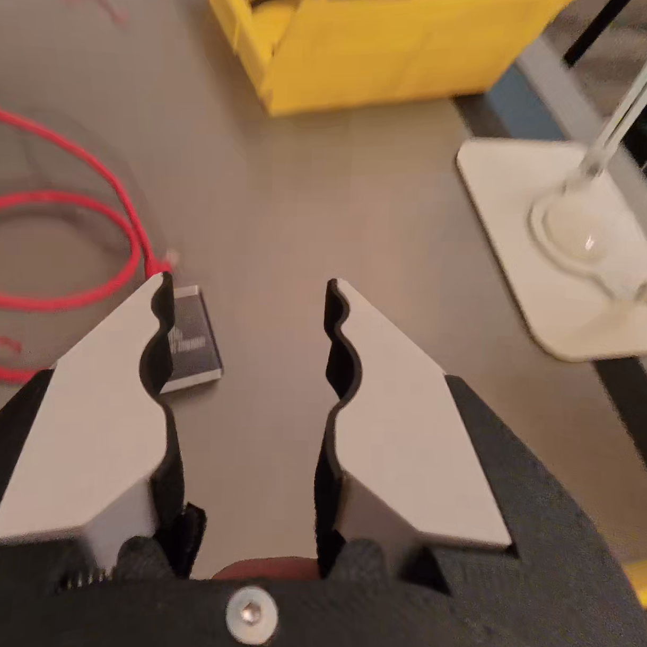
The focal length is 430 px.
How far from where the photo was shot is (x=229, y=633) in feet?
0.156

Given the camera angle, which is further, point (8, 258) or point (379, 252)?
point (379, 252)

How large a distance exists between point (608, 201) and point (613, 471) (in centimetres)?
26.8

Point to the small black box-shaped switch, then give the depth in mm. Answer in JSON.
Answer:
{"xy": [194, 342], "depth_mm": 254}

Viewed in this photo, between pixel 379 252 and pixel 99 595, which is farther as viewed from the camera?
pixel 379 252

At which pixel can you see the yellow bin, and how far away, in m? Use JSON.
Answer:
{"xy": [375, 45], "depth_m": 0.368}

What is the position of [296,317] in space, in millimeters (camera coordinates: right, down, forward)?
(-22, -4, 313)

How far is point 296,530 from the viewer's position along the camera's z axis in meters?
0.252

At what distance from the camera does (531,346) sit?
0.369 metres

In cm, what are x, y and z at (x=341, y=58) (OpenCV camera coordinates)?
(1.2, -22.1, 36.4)

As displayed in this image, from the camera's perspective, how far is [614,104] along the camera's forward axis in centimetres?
206.9

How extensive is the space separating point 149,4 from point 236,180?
0.236 metres

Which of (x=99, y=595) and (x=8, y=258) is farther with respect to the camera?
(x=8, y=258)

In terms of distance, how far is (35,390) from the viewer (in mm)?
78

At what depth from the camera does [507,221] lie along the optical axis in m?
0.418

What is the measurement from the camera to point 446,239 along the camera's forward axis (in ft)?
1.284

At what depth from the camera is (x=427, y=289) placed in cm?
36.2

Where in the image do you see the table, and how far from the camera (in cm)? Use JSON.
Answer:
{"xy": [292, 172], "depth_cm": 37.1}

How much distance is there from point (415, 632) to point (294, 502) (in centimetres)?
22.2

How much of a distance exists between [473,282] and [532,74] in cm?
32.8
